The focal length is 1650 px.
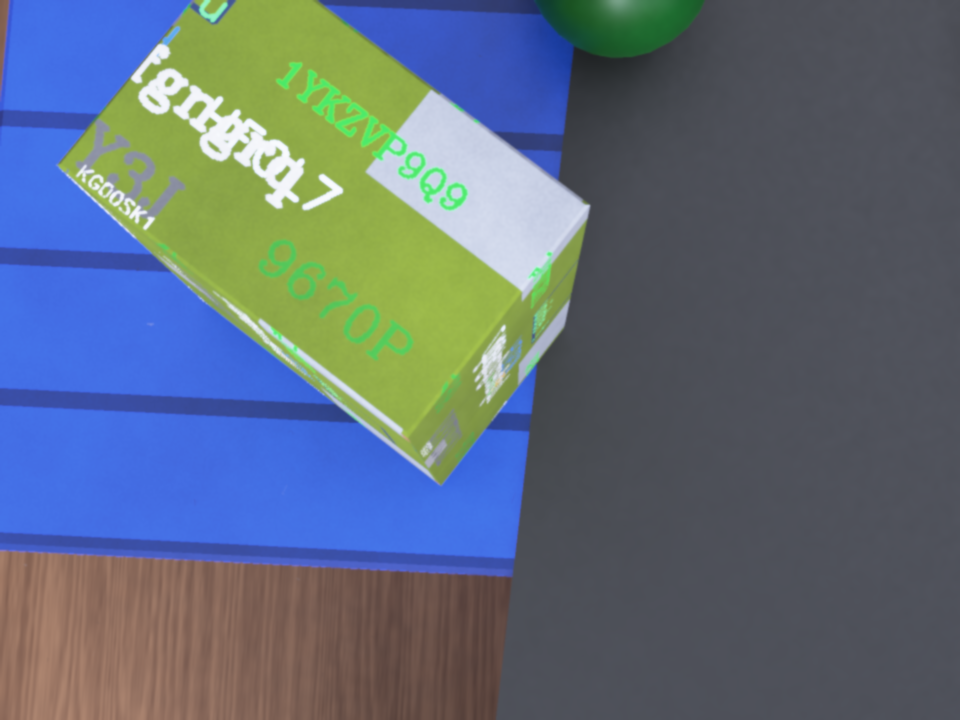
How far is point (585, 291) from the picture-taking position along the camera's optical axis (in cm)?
51.8

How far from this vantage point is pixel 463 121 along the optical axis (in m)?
0.350

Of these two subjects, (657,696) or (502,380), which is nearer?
(502,380)

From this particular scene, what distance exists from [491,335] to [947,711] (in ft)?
0.760

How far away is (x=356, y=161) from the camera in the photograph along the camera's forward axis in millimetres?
349

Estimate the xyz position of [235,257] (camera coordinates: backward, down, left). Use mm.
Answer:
(-347, -22, 51)

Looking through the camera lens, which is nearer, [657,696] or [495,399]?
[495,399]

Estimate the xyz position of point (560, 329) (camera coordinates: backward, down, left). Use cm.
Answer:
(-50.7, -0.9, -2.5)

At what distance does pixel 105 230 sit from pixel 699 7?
19.8cm

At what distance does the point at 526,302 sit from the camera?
0.367m

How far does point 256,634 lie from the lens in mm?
1353

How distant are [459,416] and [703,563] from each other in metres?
0.131

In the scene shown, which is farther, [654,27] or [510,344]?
[654,27]

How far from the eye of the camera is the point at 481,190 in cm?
34.8

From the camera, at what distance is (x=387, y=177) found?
348 millimetres

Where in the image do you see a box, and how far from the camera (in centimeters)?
(340, 216), 34.8 centimeters

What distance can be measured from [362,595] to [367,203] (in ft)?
3.398

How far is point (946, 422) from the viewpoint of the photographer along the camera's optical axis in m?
0.510
